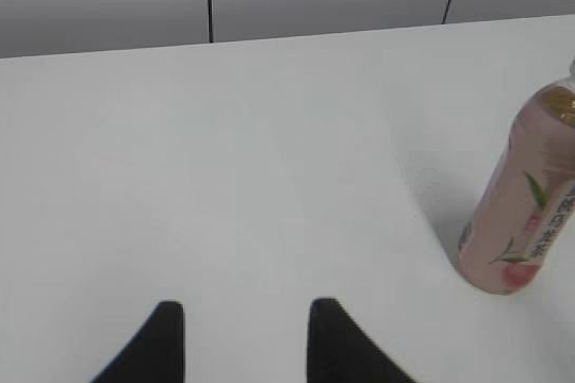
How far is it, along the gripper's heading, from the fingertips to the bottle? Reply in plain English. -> Estimated 23.4 cm.
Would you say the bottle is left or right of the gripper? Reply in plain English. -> Easy: right.
